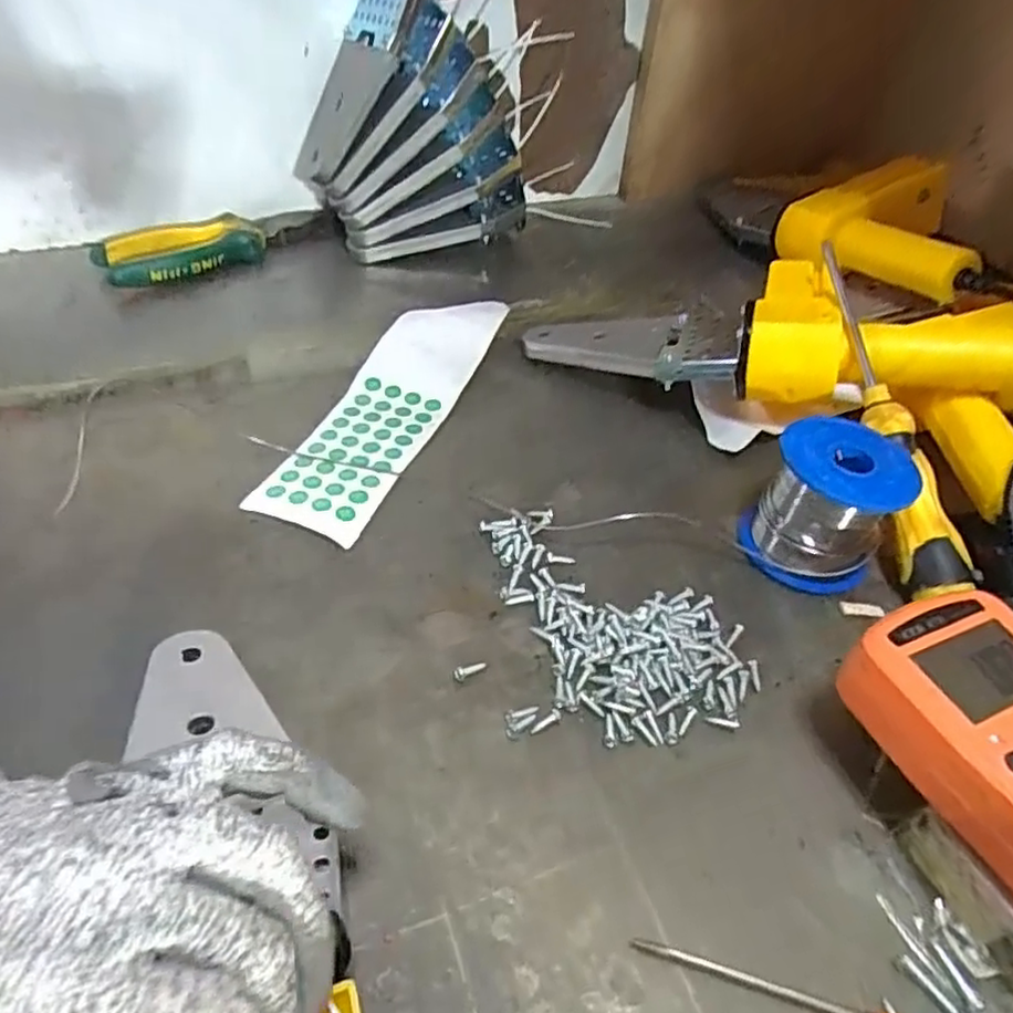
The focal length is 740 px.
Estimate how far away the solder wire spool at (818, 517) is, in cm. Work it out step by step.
Edge pixels: (869, 427), (788, 588)
Actual size across the view ≈ 8.7 cm
Apparent size = √((869 − 788)² + (588 − 427)²) = 180 px
Depth = focal length × actual size ÷ apparent size = 740 × 8.7 ÷ 180 = 35.8 cm
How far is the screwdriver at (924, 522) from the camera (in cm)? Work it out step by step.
Edge pixels: (824, 242), (963, 588)
Actual size across the view ≈ 19.5 cm
Apparent size = √((963 − 824)² + (588 − 242)²) = 373 px
Depth = focal length × actual size ÷ apparent size = 740 × 19.5 ÷ 373 = 38.7 cm
